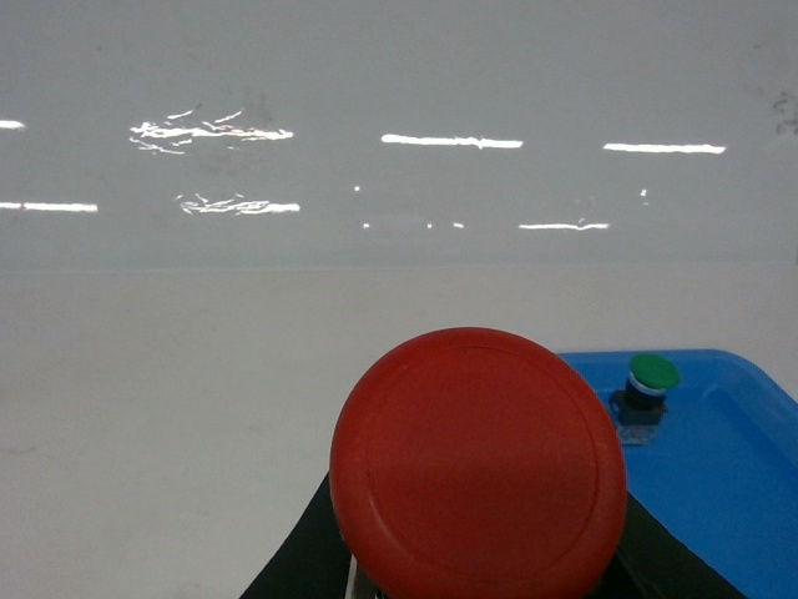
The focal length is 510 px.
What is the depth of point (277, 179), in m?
0.583
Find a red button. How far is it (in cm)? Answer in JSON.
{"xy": [478, 473], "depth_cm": 6.3}
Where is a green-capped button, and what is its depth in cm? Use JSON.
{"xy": [652, 371], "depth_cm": 38.6}
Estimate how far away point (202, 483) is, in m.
0.361
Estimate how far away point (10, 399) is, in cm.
40.4
